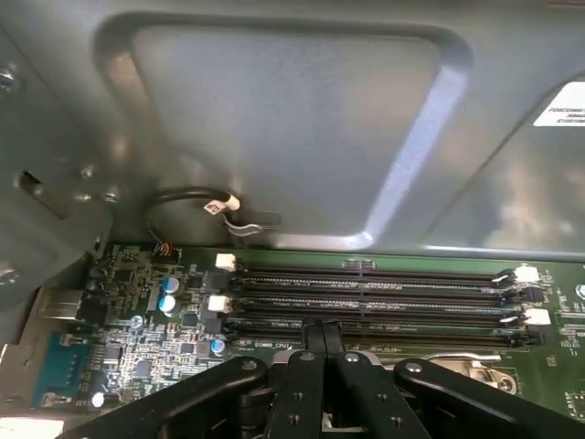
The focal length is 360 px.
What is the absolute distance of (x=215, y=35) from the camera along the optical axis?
8.3 centimetres

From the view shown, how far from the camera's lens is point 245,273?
0.182 meters

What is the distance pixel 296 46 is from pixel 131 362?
0.155 metres

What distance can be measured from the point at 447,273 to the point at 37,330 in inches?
7.56

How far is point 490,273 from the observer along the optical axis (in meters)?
0.185

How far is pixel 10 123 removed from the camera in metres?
0.097

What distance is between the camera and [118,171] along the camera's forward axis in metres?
0.132

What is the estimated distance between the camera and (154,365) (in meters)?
0.167

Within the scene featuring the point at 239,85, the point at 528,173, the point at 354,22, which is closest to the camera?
the point at 354,22

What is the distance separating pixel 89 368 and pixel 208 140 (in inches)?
4.90

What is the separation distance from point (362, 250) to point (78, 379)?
0.148 meters

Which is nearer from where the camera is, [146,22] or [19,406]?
[146,22]

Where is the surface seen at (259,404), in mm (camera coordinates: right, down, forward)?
(-10, 52, 103)

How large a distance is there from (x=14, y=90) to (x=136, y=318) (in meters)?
0.115

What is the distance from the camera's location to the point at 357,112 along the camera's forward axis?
10.5 cm

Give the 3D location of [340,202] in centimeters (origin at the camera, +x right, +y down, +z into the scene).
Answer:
(2.0, -0.9, 15.5)

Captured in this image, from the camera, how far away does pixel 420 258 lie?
0.190 metres

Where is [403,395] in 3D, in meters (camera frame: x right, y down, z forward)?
(0.032, 0.050, 0.104)

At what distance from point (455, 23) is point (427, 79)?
17 millimetres

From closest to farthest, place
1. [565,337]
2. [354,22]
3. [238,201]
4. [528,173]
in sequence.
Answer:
[354,22] < [528,173] < [238,201] < [565,337]

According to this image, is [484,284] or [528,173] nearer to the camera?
[528,173]

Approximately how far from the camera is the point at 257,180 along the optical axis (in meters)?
0.141

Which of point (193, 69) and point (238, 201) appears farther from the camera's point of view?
point (238, 201)
